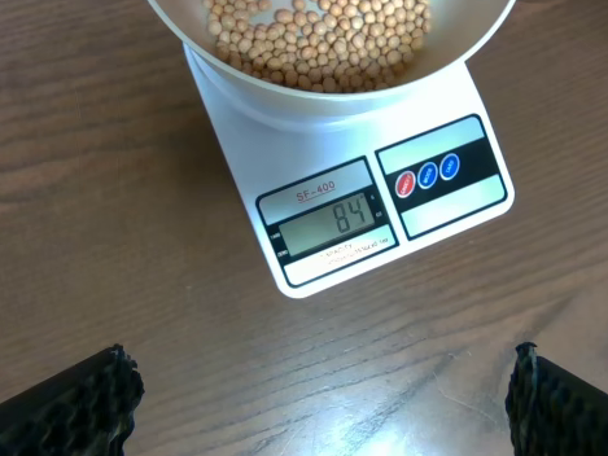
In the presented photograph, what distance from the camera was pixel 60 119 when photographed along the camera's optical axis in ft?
0.856

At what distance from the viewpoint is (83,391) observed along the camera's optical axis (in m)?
0.084

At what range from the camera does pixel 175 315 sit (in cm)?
25.4

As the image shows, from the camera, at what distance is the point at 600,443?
0.224 feet

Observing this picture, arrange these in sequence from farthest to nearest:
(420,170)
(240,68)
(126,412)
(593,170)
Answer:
(593,170) → (420,170) → (240,68) → (126,412)

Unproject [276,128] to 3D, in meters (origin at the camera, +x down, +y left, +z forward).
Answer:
(-0.056, 0.015, 0.241)

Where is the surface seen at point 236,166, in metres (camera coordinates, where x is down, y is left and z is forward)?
(-0.035, 0.038, 0.240)

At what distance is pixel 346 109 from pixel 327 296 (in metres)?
0.119

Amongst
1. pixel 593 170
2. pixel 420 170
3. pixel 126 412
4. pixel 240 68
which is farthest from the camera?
pixel 593 170

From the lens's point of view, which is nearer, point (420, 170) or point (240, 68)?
point (240, 68)

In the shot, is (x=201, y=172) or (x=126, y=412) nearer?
(x=126, y=412)

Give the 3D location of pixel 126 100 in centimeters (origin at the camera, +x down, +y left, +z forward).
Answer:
(-7.8, 10.8, 26.3)

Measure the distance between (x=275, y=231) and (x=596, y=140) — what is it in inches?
8.80

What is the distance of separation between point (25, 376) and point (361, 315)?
0.650 ft

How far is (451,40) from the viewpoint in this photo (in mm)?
191

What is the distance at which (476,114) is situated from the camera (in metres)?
0.247

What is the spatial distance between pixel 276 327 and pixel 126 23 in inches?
8.26

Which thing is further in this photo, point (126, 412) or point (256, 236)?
point (256, 236)

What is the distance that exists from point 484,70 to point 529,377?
0.237 meters

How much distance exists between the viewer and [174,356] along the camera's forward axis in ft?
0.826

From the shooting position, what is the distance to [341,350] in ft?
0.835

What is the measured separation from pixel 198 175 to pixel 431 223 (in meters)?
0.143

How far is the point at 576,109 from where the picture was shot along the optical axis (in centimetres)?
27.2
